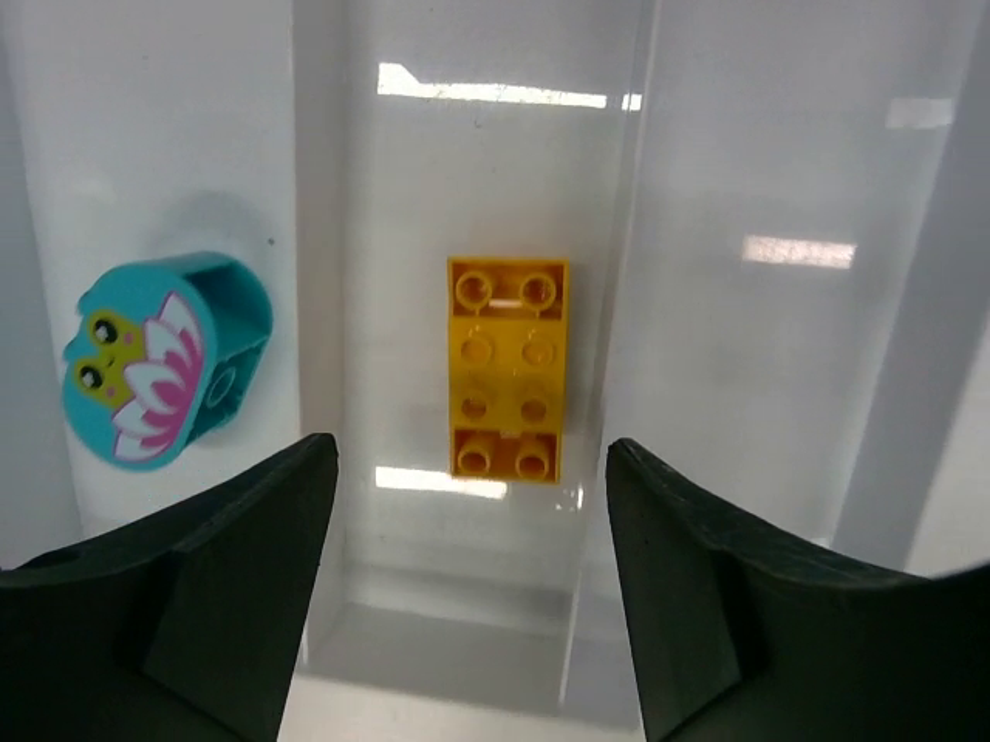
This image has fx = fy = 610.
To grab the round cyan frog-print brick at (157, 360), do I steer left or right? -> left
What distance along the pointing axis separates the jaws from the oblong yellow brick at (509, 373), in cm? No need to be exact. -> 2 cm
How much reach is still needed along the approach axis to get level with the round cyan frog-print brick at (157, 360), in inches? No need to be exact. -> 1 in
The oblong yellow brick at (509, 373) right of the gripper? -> yes
